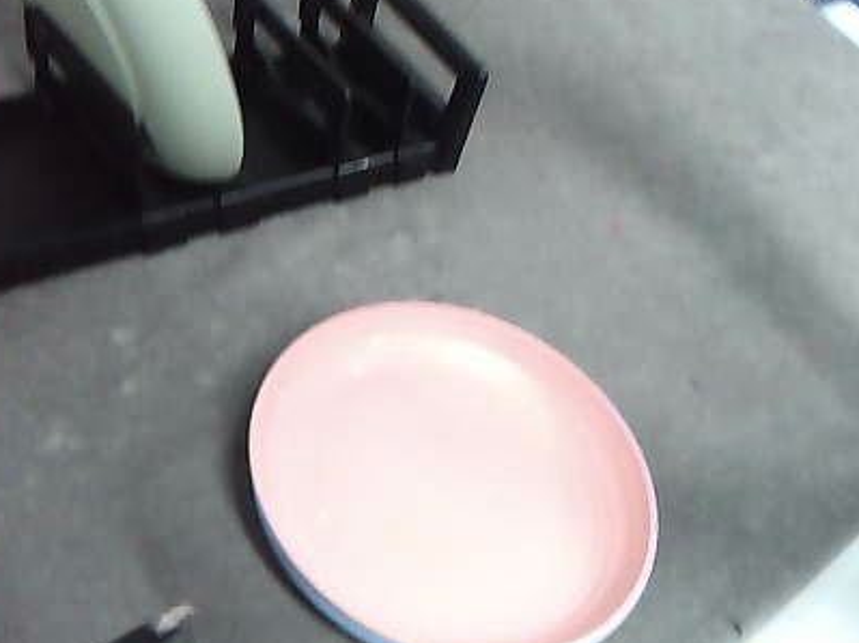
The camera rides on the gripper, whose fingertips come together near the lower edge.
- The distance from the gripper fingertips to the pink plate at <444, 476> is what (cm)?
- 36.7 cm.
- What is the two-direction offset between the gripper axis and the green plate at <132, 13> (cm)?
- Left: 16.0 cm; up: 7.8 cm.
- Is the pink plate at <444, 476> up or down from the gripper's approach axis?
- Down.
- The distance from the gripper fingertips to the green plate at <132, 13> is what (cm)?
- 35.6 cm.
